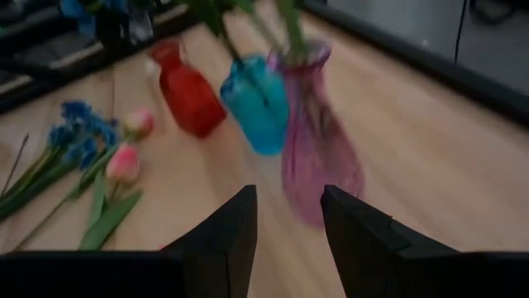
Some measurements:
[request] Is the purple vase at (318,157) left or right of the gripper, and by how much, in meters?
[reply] right by 0.025 m
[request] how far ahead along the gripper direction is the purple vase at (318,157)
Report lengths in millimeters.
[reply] approximately 75 mm
